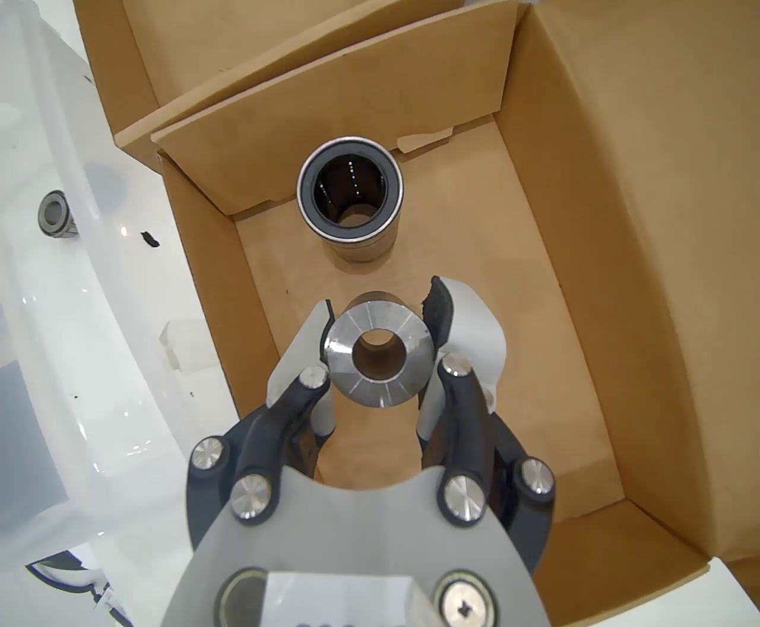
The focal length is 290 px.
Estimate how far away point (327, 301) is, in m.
0.124
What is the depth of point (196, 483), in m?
0.066
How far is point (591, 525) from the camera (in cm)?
17.1
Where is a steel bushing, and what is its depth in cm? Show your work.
Position in the image: (409, 355)
Edges: (357, 304), (401, 403)
Size in pixels = √((401 − 357)² + (403 − 304)²) = 108 px
Physical size ≈ 4.0 cm
Depth = focal length × physical size / size in pixels = 290 × 4.0 / 108 = 10.7 cm
